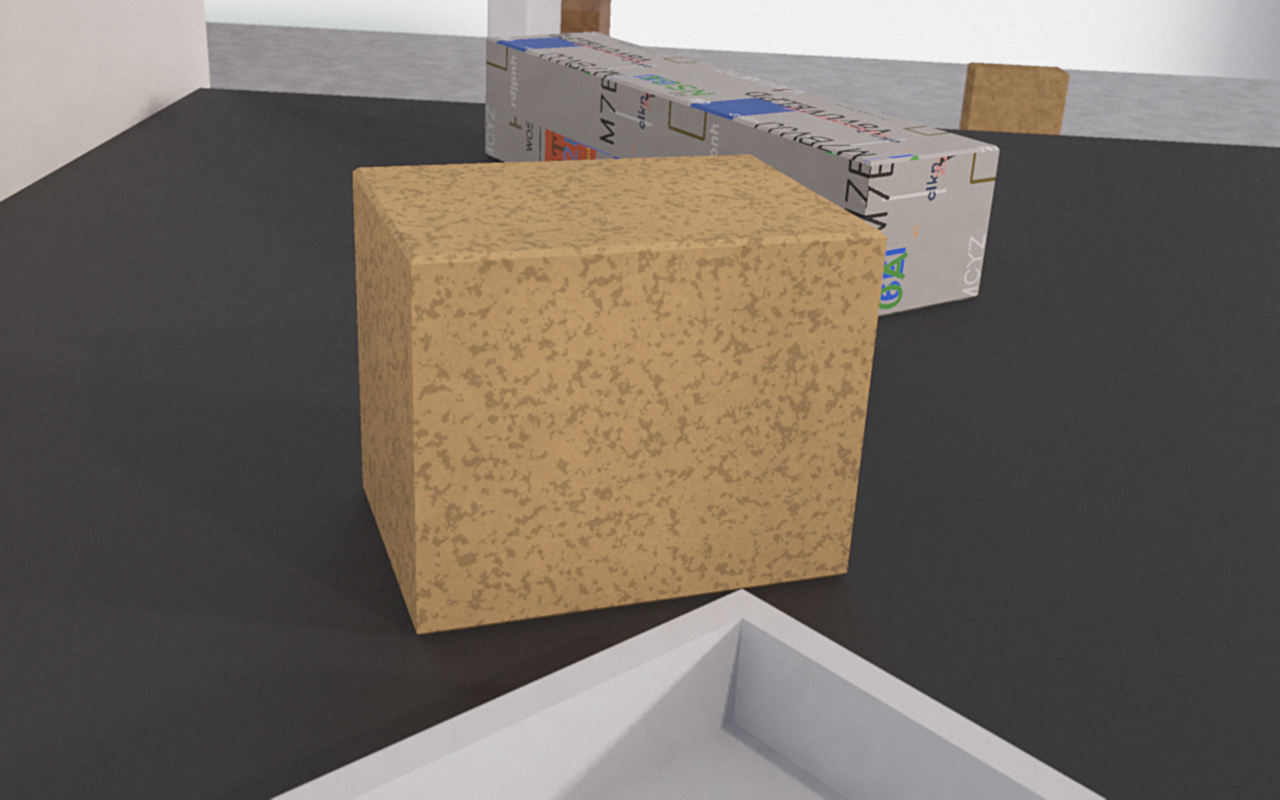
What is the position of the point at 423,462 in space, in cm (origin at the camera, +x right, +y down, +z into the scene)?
(-2.9, 0.8, 18.5)

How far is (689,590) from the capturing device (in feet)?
0.683

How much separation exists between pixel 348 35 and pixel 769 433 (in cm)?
472.0

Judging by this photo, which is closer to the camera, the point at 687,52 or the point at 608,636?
the point at 608,636

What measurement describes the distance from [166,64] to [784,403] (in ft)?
1.238

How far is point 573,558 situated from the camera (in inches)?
7.84

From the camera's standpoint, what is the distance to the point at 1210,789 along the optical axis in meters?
0.173

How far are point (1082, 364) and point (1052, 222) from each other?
120 millimetres

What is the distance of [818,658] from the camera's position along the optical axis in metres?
0.163

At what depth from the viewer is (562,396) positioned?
0.619 ft

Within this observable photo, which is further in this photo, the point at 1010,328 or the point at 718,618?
the point at 1010,328

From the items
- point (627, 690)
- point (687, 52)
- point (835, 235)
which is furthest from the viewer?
point (687, 52)

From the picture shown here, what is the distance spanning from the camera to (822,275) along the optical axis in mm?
195

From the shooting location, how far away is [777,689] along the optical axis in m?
0.169

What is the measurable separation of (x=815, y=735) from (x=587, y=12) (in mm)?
2652

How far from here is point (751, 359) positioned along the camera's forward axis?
0.644 ft

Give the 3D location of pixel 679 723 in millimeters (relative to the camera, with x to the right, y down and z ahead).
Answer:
(5, 39, 169)
